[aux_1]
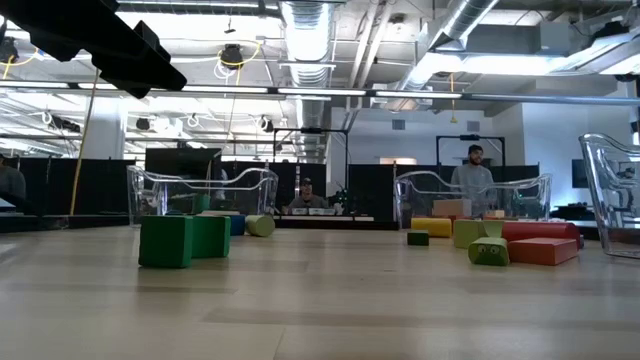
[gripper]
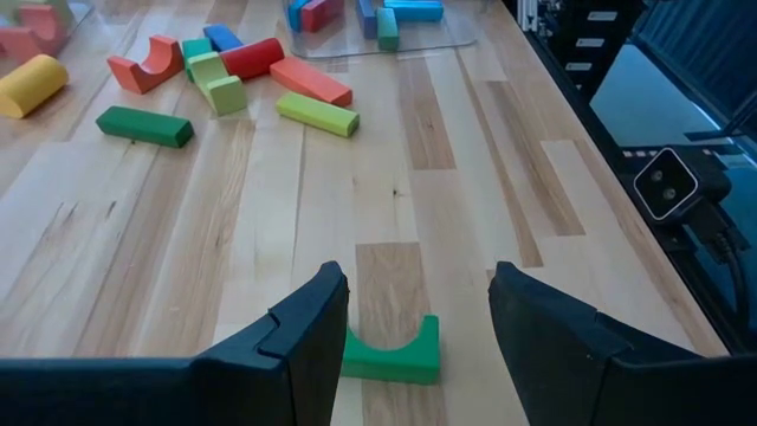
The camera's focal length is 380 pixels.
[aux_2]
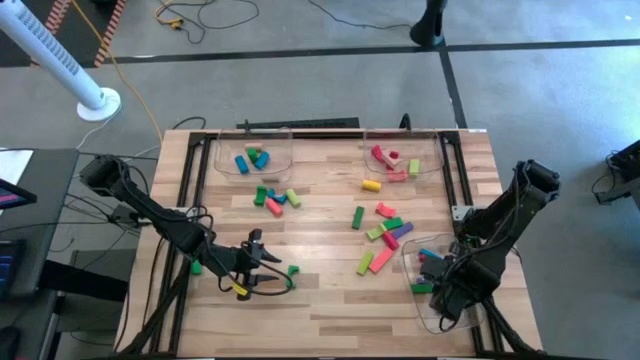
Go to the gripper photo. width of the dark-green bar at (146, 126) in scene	26 mm.
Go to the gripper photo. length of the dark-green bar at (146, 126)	79 mm.
